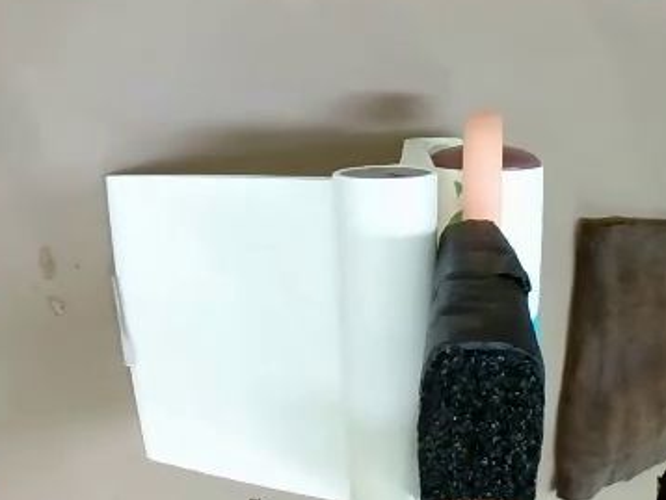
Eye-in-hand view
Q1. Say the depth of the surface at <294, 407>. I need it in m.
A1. 0.196 meters.

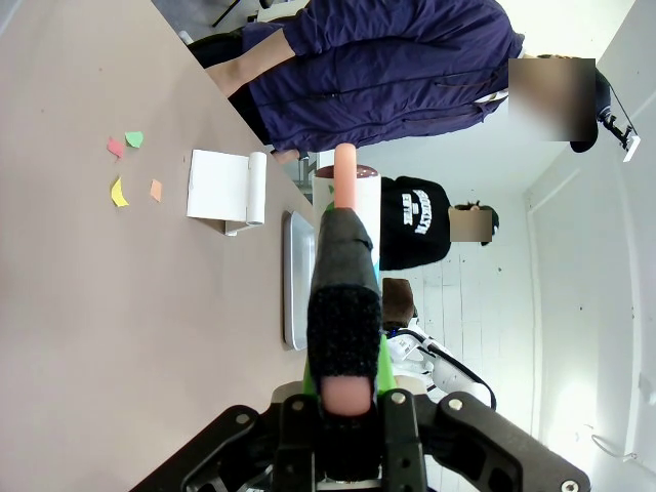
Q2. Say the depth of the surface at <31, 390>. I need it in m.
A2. 0.217 meters.

